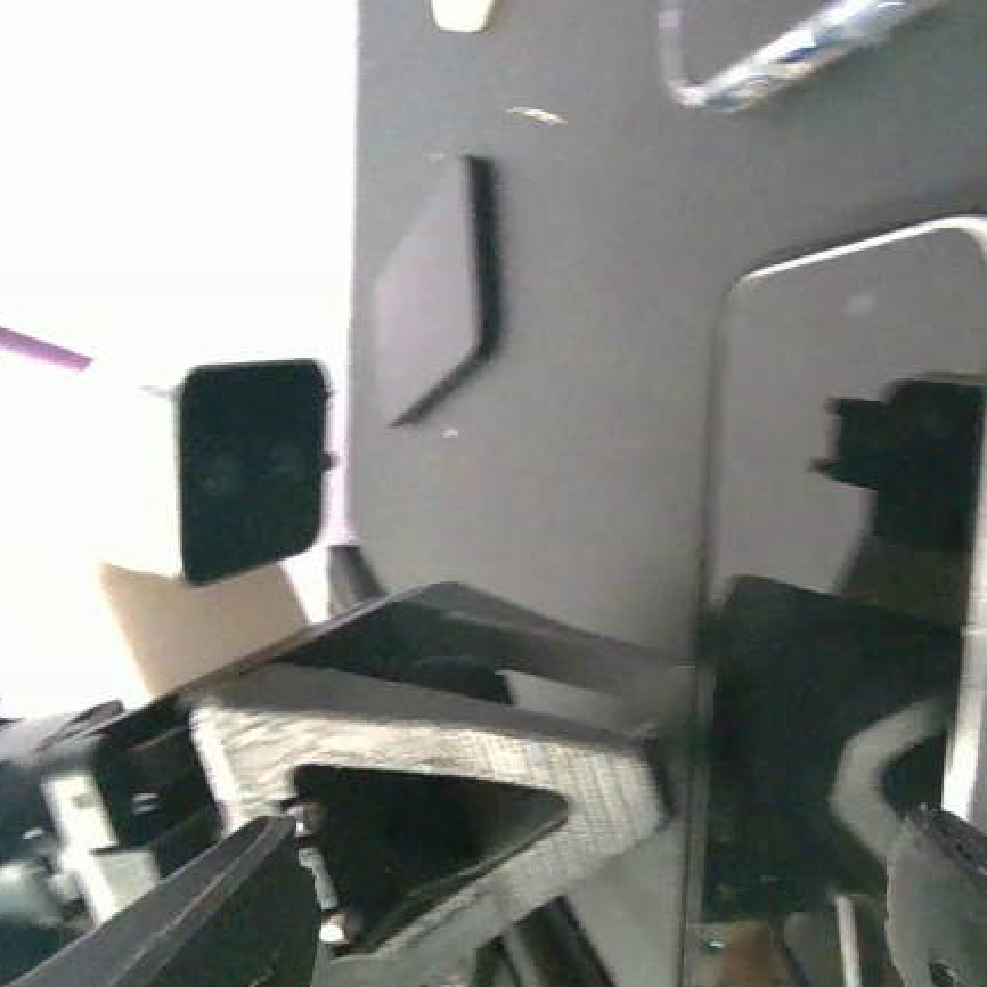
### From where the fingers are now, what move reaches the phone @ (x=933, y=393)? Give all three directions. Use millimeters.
37 to the right, then 43 up, then 28 forward

